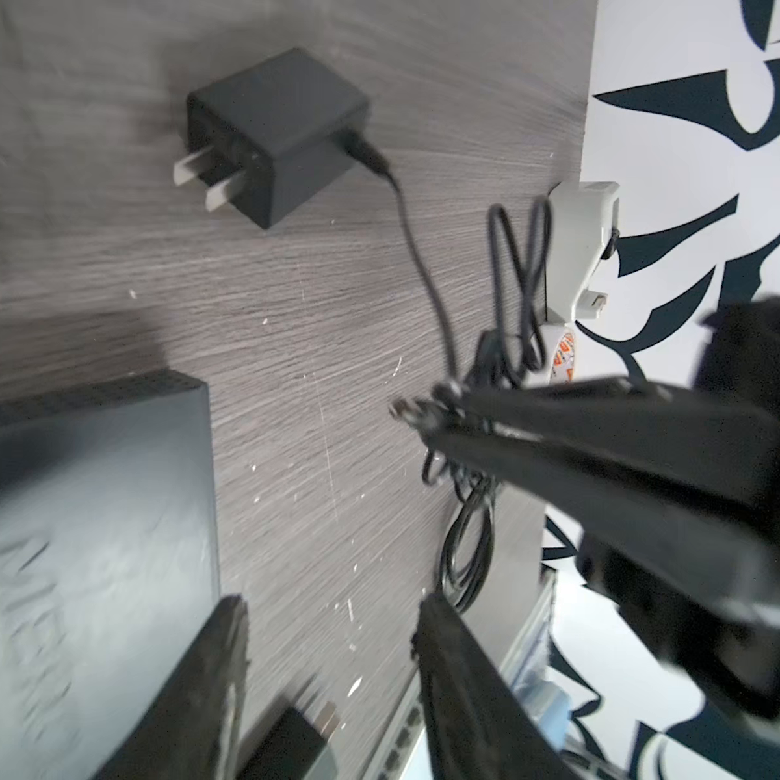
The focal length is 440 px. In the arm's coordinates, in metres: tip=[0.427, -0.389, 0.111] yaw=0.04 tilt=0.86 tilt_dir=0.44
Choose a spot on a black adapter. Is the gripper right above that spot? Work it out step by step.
Black adapter: at (277, 120)
Going straight down, the gripper lands at: (181, 528)
Error right in the image ≈ 0.031 m
Error up in the image ≈ 0.113 m
Image right, in the arm's axes = (cos(yaw), sin(yaw)) = (cos(0.04), sin(0.04)) = (0.999, 0.040)
Image up, in the arm's axes = (-sin(yaw), cos(yaw)) = (-0.040, 0.999)
Move = error right × image right + error up × image up = 0.031 × (0.999, 0.040) + 0.113 × (-0.040, 0.999) = (0.026, 0.114) m
Target = tip + move = (0.427, -0.389) + (0.026, 0.114) = (0.453, -0.275) m
Length of the move = √(0.026² + 0.114²) = 0.117 m
Lined up (within 0.02 m)? 0.117 ≥ 0.02, so no
